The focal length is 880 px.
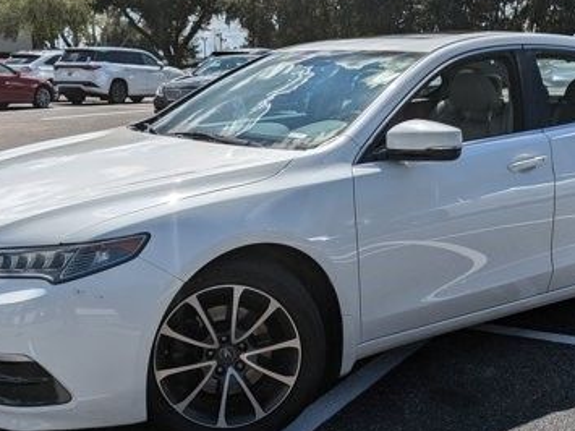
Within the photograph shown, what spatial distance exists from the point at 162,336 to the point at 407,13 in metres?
43.2

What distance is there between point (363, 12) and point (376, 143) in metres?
43.2

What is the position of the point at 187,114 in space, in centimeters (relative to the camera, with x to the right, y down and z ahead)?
(-52, -52, 454)

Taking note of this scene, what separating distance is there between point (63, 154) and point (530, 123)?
2187mm

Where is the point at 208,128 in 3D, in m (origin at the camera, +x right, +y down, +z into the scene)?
(-0.38, -0.41, 4.19)

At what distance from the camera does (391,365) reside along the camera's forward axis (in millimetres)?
4172

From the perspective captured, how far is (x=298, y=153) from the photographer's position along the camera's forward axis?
3.55 metres

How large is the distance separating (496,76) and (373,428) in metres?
1.81

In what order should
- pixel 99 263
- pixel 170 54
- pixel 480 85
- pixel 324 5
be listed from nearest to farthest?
pixel 99 263 < pixel 480 85 < pixel 324 5 < pixel 170 54

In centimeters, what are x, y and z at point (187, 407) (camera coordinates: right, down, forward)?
(-37, 71, 327)

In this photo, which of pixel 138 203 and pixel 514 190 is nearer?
pixel 138 203

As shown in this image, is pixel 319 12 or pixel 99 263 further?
pixel 319 12

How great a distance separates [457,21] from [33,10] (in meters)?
22.4

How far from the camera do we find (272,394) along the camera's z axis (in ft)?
11.2

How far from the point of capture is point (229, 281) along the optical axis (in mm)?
3183

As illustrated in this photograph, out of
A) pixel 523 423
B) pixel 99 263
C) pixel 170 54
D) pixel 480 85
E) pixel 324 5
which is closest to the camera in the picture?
pixel 99 263

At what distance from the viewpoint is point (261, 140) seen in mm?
3833

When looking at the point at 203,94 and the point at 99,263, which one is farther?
the point at 203,94

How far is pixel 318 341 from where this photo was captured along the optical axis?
134 inches

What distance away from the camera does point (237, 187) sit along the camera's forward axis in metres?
3.28

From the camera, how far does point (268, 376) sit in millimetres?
3386

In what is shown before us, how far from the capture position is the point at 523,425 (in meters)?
3.52

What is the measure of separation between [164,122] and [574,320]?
2448mm
